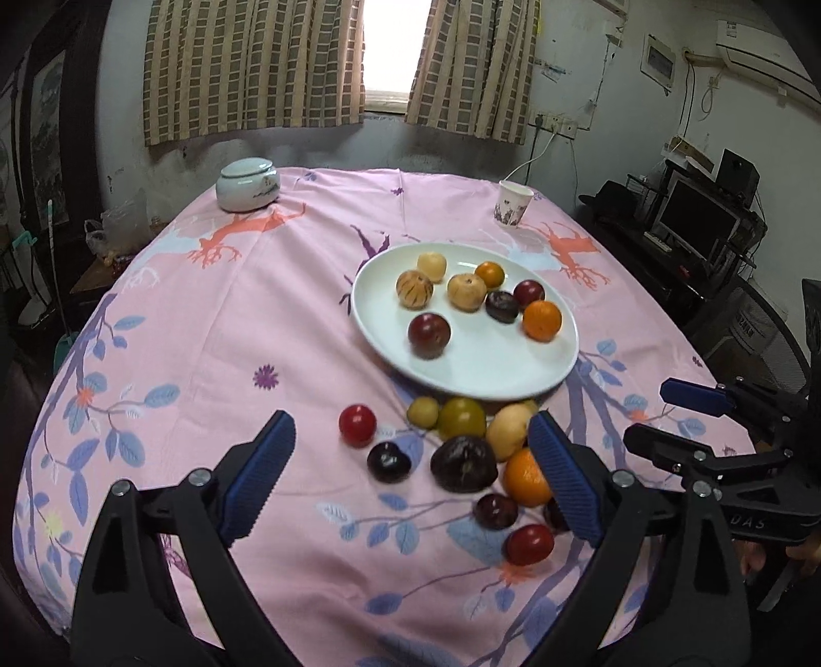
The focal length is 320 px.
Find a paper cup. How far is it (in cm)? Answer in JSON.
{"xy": [514, 197], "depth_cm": 53.4}
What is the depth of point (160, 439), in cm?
19.3
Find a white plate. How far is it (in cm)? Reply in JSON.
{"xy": [488, 359], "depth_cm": 31.3}
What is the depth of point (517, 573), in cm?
16.1
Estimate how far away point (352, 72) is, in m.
0.832
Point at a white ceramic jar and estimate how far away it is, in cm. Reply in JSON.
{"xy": [249, 183], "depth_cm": 49.1}
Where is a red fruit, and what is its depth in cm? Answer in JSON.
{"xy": [357, 420], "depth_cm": 22.5}
